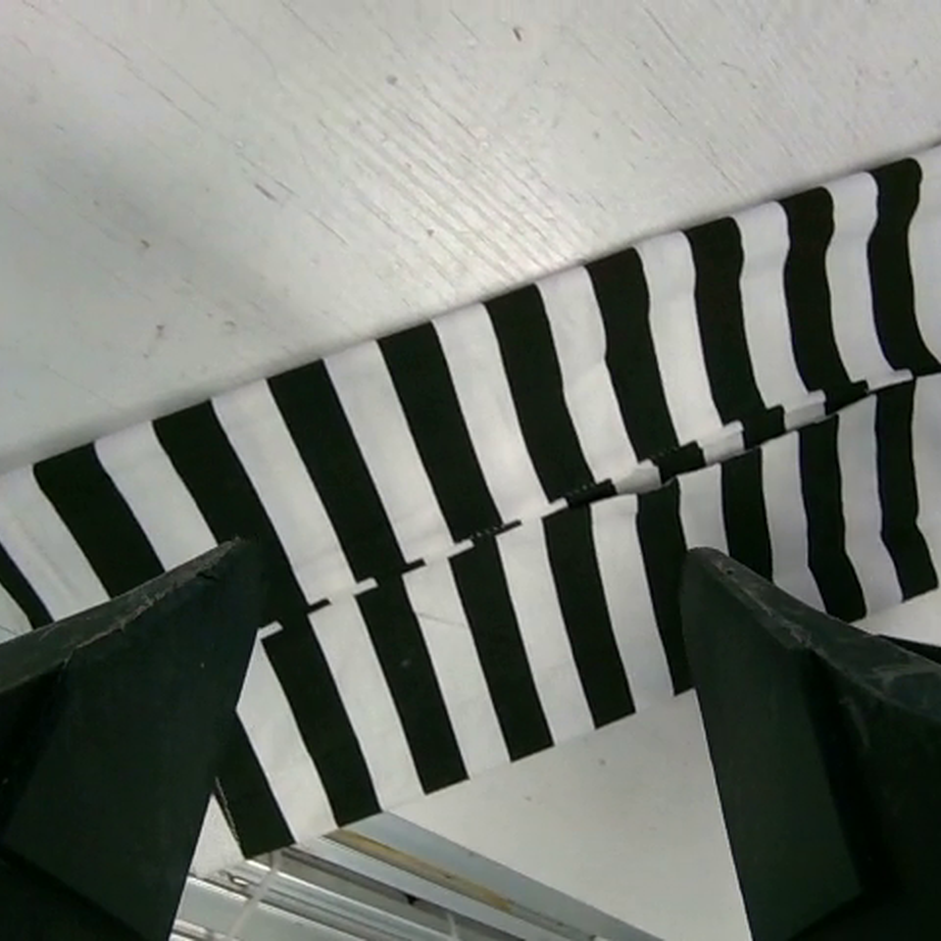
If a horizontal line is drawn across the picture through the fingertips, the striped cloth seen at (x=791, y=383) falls above it.
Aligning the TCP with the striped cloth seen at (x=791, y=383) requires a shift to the right.
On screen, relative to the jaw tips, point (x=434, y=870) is lower.
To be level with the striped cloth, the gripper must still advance 146mm.
